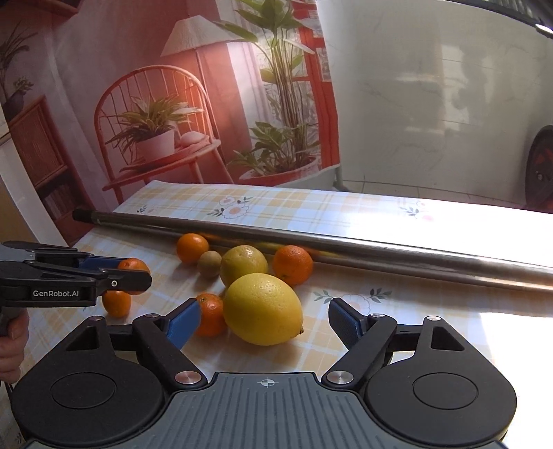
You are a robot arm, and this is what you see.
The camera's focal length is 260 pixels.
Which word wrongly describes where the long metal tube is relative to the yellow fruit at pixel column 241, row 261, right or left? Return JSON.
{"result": "left"}

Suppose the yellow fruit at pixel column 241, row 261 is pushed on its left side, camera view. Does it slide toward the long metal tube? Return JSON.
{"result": "yes"}

